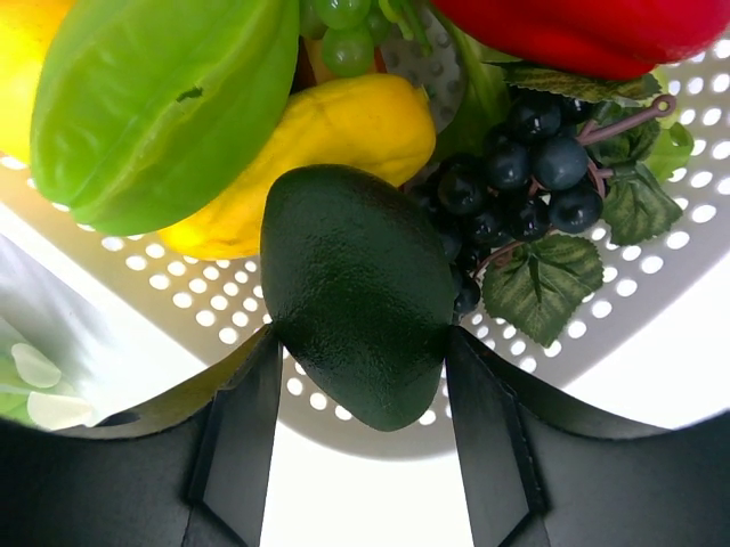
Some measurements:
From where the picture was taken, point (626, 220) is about 17.2 centimeters away.
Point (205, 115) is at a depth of 12.1 centimeters.
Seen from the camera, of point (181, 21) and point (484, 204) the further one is point (484, 204).
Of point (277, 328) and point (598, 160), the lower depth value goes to point (277, 328).
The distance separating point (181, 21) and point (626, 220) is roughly 16.6 centimeters.
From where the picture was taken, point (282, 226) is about 12.5 centimeters away.
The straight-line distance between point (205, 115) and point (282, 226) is 3.6 centimeters.
